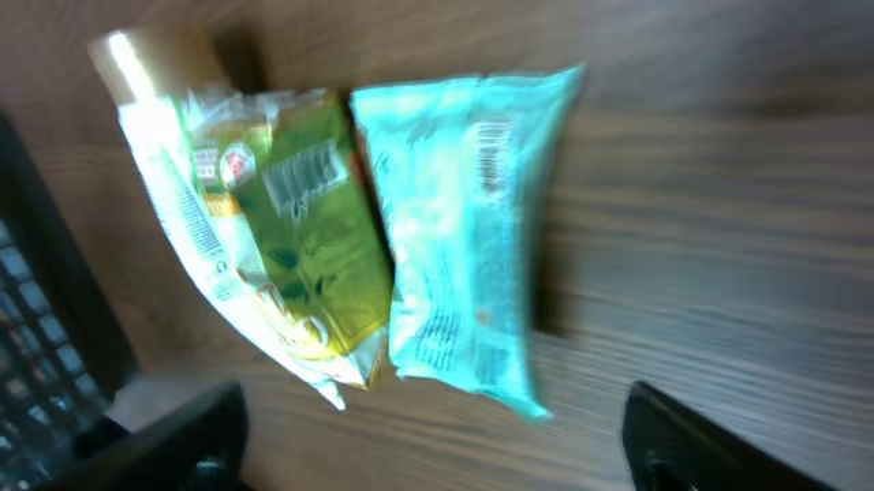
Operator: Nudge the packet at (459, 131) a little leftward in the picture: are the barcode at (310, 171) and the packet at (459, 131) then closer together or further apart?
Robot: Closer together.
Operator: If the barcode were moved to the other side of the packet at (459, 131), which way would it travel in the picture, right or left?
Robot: Right.
